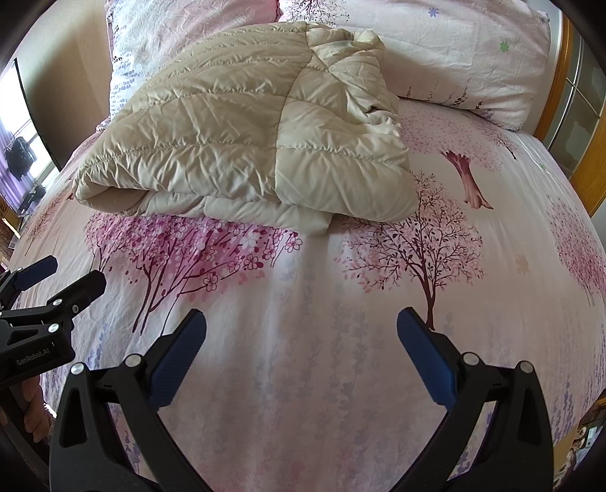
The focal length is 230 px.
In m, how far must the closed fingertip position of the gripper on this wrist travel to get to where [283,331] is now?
0.018

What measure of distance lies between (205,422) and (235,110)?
18.9cm

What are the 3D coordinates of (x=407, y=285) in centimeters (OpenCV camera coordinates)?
(7.1, 2.6, 14.3)

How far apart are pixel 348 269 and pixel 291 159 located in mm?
79

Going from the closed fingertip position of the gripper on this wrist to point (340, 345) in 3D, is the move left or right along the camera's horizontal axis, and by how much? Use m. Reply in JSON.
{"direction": "right", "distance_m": 0.022}

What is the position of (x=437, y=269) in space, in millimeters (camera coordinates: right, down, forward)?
(99, 17, 148)

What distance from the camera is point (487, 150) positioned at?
0.812 feet

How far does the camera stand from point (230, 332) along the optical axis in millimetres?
132

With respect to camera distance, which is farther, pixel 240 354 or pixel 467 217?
pixel 467 217

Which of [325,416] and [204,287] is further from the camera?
[204,287]

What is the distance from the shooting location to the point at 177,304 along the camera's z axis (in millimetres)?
144

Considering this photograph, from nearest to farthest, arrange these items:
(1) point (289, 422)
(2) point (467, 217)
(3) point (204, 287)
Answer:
1. (1) point (289, 422)
2. (3) point (204, 287)
3. (2) point (467, 217)

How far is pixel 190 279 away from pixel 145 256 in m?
0.057

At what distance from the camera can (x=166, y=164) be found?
0.395 ft

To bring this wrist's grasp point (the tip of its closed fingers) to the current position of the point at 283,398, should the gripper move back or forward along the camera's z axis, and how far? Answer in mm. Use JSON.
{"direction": "back", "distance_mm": 22}

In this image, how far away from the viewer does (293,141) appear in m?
0.125

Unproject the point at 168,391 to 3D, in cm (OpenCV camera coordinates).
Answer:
(-4.8, 5.2, 6.2)

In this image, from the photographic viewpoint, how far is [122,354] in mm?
119

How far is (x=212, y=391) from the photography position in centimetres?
10.9

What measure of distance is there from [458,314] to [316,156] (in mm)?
138

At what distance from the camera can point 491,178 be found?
0.687 feet

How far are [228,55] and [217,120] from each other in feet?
0.327

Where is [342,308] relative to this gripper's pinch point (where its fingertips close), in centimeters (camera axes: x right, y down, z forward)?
(2.5, 0.2, 0.8)

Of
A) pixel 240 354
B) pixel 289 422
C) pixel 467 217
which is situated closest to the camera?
pixel 289 422

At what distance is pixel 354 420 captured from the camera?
9.8cm

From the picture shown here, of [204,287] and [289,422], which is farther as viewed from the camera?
[204,287]

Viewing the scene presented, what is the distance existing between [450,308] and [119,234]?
29.7cm
